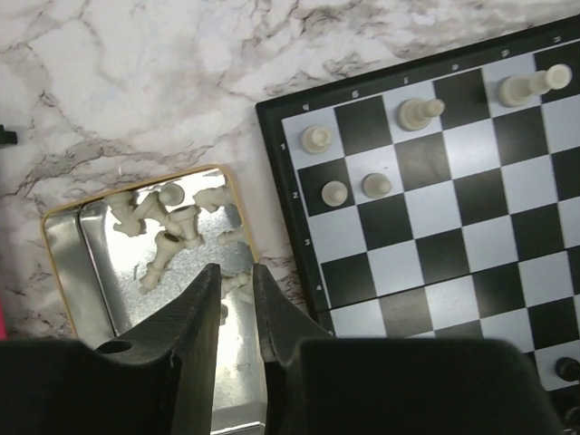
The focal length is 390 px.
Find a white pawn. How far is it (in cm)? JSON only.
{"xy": [183, 217], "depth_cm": 25.5}
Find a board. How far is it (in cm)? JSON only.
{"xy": [488, 253], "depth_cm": 25.7}
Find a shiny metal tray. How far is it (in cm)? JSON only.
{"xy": [101, 258], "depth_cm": 27.5}
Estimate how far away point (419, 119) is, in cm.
23.2
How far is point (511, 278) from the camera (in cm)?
25.9
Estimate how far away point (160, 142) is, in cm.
26.7
